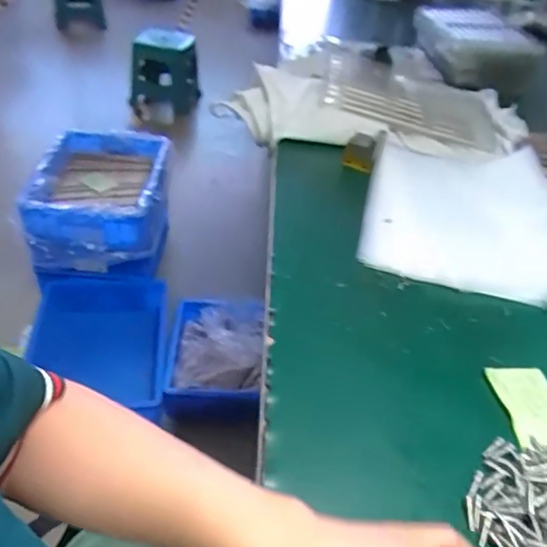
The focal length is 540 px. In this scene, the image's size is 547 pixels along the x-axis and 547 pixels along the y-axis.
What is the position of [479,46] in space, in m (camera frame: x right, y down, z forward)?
(0.377, -0.413, 0.965)

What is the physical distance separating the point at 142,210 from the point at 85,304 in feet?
0.982

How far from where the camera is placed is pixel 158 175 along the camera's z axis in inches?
51.92

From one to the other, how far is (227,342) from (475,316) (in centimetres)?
79.6

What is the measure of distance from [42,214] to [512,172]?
96.2 cm

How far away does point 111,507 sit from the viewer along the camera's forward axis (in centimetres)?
30.0

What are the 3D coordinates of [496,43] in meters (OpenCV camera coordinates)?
(0.408, -0.420, 0.965)

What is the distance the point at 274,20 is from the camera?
2.204m

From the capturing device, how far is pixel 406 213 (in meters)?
0.715

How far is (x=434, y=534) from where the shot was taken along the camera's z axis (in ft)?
1.006

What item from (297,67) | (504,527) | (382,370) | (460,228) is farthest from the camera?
(297,67)

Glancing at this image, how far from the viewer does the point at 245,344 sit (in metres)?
1.262

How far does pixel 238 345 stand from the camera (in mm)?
1260

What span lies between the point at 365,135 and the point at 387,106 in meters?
0.078

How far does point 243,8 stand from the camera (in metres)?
2.270

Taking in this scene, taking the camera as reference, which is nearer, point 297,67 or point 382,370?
point 382,370

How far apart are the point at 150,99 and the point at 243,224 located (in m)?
0.548

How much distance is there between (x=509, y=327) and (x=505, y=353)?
3.8 centimetres

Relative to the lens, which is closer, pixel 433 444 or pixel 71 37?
pixel 433 444

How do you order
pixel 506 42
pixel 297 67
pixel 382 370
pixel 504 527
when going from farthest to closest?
pixel 506 42 > pixel 297 67 > pixel 382 370 > pixel 504 527

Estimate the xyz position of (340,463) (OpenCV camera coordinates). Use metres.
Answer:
(0.053, 0.151, 0.421)

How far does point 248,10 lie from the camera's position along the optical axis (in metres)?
2.253

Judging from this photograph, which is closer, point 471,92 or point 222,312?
point 471,92
